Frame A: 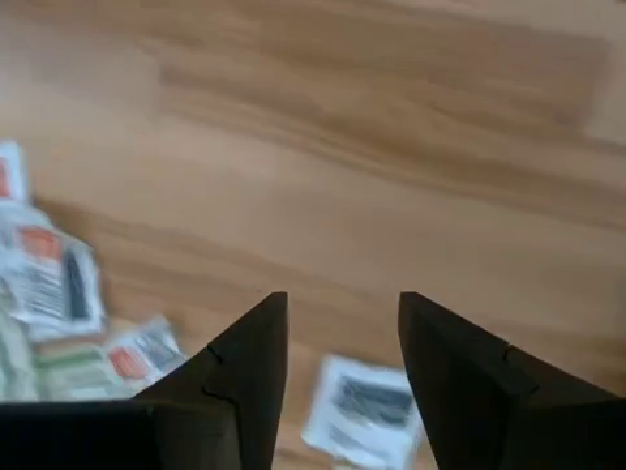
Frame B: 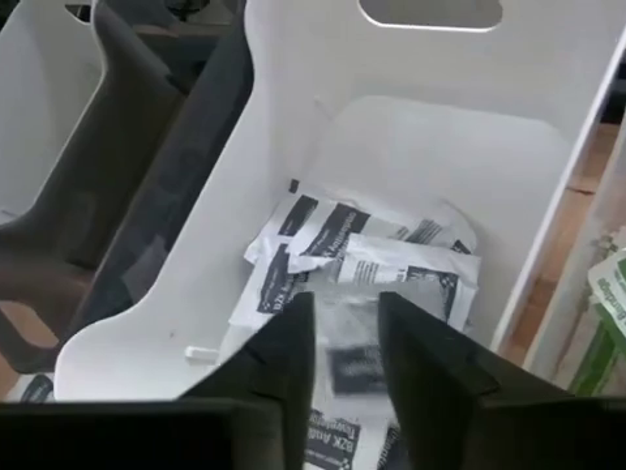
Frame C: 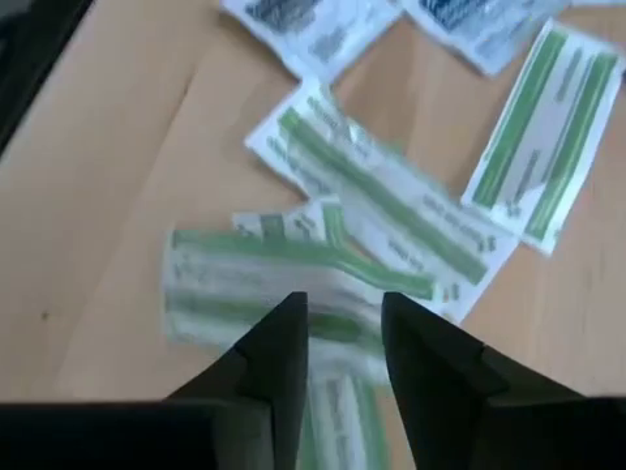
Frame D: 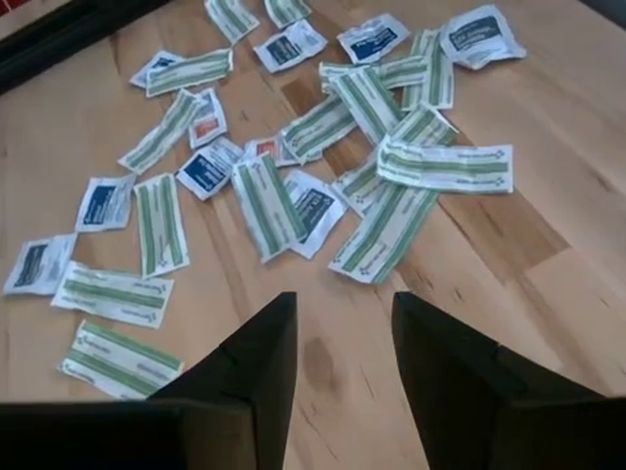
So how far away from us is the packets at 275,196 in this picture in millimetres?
About 295 mm from the camera.
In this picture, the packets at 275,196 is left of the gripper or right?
Left.
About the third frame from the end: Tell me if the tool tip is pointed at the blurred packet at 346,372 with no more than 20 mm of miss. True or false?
False.
